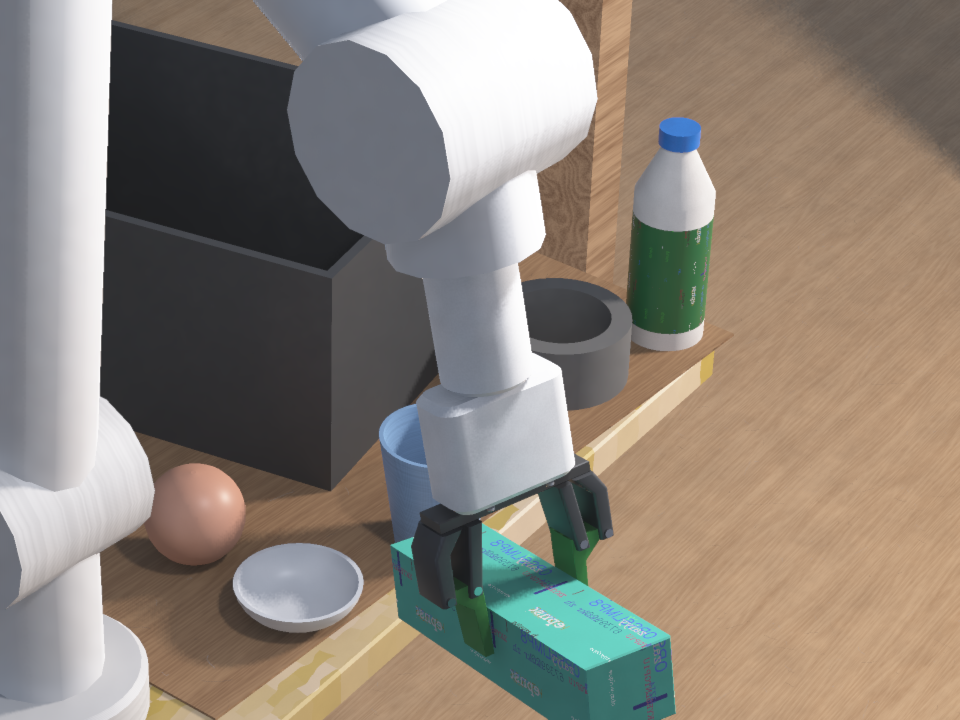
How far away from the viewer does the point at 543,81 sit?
1.217 metres

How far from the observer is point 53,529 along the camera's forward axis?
1546 millimetres

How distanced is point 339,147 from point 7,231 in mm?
292

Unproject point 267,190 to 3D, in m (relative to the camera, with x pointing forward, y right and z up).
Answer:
(2.106, -0.163, 0.130)

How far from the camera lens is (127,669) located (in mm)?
1658

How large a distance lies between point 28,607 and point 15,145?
0.311 m

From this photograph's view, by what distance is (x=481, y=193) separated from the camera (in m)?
1.211

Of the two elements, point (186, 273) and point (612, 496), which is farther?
point (612, 496)

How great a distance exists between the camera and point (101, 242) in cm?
147.8

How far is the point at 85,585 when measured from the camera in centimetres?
160.3

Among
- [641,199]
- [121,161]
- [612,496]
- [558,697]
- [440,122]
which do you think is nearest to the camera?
[440,122]

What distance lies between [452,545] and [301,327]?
1.793 feet

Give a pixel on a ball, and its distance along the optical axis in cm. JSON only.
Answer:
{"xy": [195, 514], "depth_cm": 176.3}

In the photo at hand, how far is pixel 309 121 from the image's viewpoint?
1.224 m

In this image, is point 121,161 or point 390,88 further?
point 121,161

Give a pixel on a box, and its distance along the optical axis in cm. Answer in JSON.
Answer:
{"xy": [550, 638], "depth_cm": 129.0}

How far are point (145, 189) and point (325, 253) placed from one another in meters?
0.160

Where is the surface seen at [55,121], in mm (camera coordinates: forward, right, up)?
(1403, -217, 122)

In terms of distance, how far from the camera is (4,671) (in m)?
1.621
